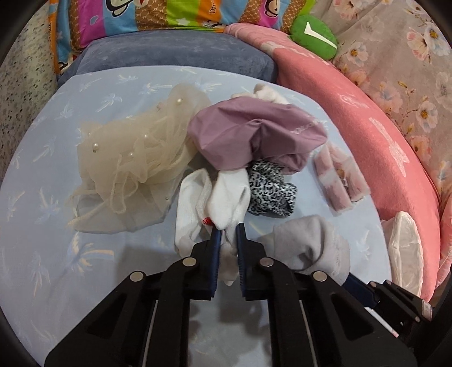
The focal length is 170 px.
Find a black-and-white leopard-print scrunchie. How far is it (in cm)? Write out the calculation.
Position in the image: (273, 195)
Opposite edges: (272, 213), (273, 162)
Size in the image = √((273 − 272)² + (213 − 162)²) = 51 px
Real size ≈ 5.2 cm
Depth = focal length × real size ÷ size in the image = 170 × 5.2 ÷ 51 = 17.3 cm
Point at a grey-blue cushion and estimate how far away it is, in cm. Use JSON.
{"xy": [184, 47], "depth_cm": 39.9}
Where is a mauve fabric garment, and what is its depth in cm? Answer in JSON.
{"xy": [240, 130], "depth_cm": 11.8}
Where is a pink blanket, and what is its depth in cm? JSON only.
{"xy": [350, 116], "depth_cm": 37.8}
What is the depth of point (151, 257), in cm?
12.7
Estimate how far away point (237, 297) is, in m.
0.128
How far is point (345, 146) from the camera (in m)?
0.316
